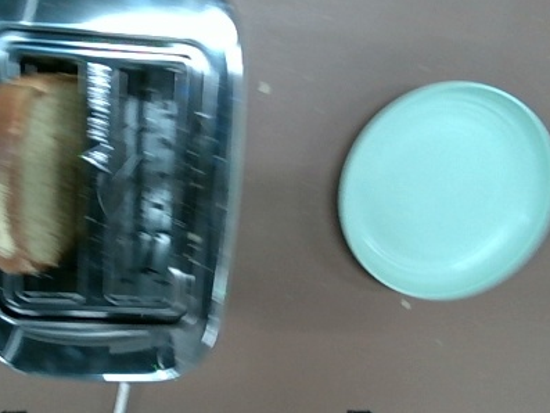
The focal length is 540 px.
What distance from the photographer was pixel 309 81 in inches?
18.82

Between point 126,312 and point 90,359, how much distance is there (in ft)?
0.125

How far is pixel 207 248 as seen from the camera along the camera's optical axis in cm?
31.1

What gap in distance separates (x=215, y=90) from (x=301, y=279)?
0.271 m

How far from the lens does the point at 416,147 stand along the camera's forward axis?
50.0cm

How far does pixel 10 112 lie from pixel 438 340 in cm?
46.6

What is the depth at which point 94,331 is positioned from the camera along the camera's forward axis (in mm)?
311

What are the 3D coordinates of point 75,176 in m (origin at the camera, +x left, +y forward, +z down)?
(0.112, 0.293, -0.017)

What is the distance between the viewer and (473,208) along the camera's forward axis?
20.60 inches

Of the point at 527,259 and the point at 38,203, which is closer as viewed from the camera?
the point at 38,203

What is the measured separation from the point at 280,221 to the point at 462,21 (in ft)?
0.775

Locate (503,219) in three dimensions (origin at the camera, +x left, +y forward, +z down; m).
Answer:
(-0.214, 0.527, 0.013)

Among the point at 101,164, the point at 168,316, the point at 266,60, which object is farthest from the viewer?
the point at 266,60

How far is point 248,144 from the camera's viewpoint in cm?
48.2

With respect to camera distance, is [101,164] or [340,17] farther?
[340,17]

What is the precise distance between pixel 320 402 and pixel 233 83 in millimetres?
383

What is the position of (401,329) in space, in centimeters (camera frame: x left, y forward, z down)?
(-12.5, 55.1, 12.4)

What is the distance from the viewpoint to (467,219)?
525mm

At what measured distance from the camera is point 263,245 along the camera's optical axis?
507 millimetres

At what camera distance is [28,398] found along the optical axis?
0.505 meters

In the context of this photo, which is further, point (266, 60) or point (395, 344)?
point (395, 344)

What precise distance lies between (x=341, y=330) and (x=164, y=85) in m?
0.340

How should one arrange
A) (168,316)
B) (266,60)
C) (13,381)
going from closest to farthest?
(168,316) → (266,60) → (13,381)
